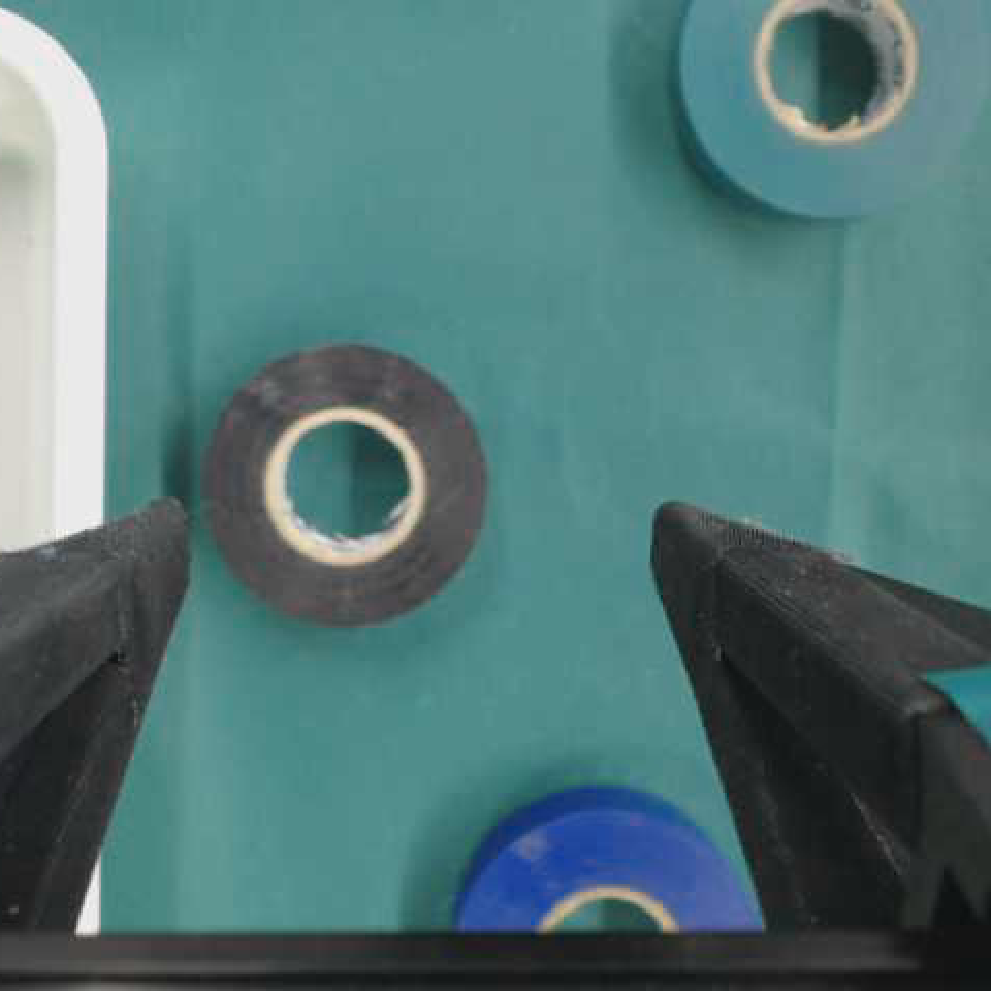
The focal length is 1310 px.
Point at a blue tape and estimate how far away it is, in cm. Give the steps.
Position in the image: (581, 841)
Endpoints: (475, 859), (725, 859)
Span in pixels = 725 − 475 = 250 px
Real span ≈ 6.1 cm
Distance = focal length × real span ÷ span in pixels = 1310 × 6.1 ÷ 250 = 32.0 cm
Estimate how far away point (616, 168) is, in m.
0.323
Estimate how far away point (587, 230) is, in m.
0.324
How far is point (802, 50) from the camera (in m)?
0.319
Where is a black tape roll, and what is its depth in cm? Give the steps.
Position in the image: (329, 579)
Endpoints: (245, 386), (443, 585)
Span in pixels = √((443 − 245)² + (585 − 386)²) = 281 px
Real span ≈ 6.6 cm
Distance = focal length × real span ÷ span in pixels = 1310 × 6.6 ÷ 281 = 30.8 cm
